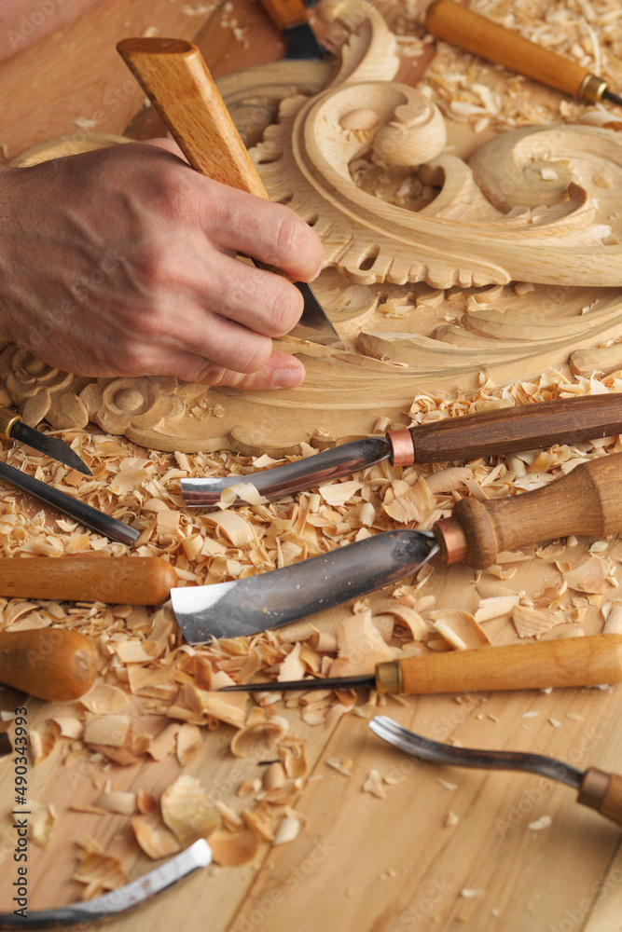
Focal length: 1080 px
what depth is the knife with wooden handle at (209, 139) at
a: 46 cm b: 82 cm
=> a
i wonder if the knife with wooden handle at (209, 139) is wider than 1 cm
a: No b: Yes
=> b
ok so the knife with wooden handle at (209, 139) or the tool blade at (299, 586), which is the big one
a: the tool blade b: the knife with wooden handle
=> b
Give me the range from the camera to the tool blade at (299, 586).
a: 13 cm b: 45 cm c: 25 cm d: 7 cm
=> b
